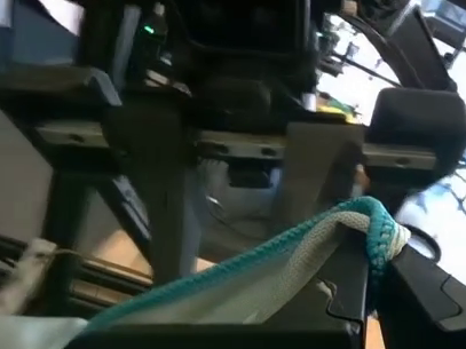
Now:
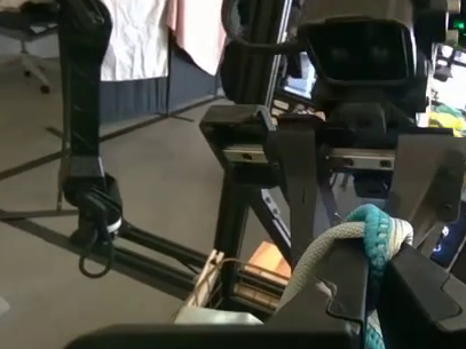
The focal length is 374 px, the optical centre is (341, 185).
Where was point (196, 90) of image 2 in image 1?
[52, 50]
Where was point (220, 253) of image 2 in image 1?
[51, 244]
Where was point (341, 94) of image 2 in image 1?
moved
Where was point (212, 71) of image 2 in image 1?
[74, 30]
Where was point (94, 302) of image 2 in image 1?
out of view
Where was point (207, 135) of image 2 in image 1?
moved
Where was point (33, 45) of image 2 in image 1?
out of view
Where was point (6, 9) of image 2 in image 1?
out of view
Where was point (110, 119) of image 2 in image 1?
out of view
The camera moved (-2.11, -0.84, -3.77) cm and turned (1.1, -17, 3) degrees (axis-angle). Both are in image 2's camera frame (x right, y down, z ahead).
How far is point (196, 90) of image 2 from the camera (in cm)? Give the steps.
Match in image 1: (52, 50)
Lens distortion: too large to triangulate
Estimated depth ≈ 362.1 cm
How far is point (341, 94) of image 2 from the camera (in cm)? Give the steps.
Match in image 1: it moved, so can't triangulate
Estimated depth ≈ 19.0 cm
